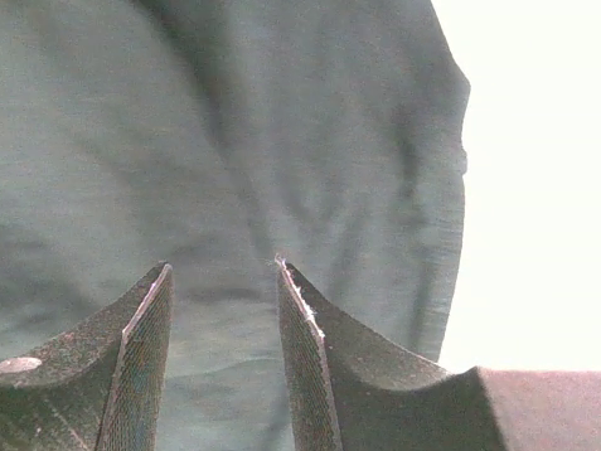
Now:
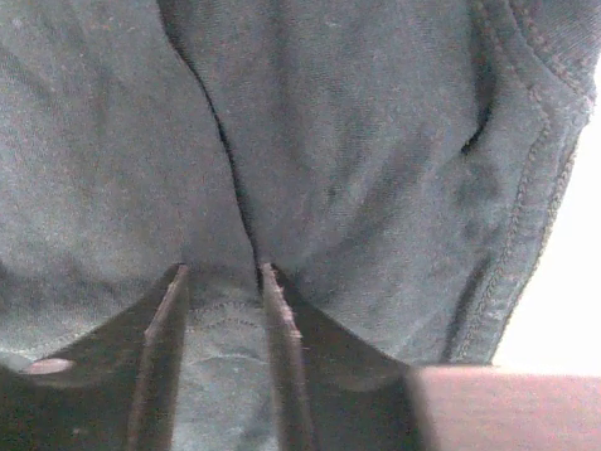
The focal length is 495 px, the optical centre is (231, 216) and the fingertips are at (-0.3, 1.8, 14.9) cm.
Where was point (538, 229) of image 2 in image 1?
[455, 245]
